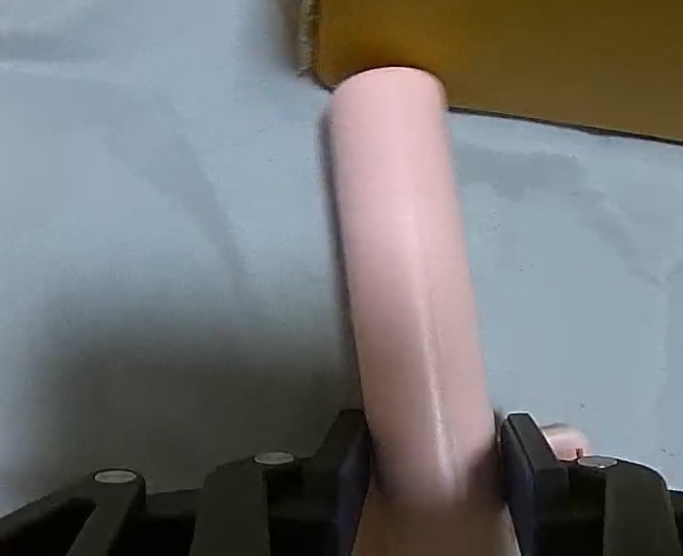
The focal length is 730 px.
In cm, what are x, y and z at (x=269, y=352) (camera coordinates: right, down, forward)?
(-1.8, 1.8, 17.9)

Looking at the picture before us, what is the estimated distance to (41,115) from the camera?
0.183 m

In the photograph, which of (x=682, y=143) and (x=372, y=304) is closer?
(x=372, y=304)

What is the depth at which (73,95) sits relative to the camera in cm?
18.4

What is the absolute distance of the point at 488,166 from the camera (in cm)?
19.0

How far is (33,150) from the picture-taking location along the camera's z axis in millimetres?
181

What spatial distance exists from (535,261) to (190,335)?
9.0 cm

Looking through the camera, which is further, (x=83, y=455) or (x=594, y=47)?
(x=83, y=455)

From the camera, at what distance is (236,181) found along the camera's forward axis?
0.185 meters

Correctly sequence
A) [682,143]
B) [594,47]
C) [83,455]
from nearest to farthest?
[594,47]
[83,455]
[682,143]

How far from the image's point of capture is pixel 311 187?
0.186 metres

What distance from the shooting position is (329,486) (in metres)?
0.107

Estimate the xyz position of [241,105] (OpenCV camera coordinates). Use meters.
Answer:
(-0.027, -0.045, 0.187)

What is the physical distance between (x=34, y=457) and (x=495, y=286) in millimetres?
126

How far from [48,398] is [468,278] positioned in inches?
4.20

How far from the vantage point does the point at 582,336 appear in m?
0.186

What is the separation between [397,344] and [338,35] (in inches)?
2.70

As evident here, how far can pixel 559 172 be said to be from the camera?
0.627 feet

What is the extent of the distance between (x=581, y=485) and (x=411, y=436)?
0.148ft

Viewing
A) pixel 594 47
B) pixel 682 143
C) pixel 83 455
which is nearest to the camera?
pixel 594 47

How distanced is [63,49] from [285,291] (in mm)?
91

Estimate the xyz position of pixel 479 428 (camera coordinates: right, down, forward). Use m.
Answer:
(0.027, 0.031, 0.145)

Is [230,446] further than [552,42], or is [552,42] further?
[230,446]
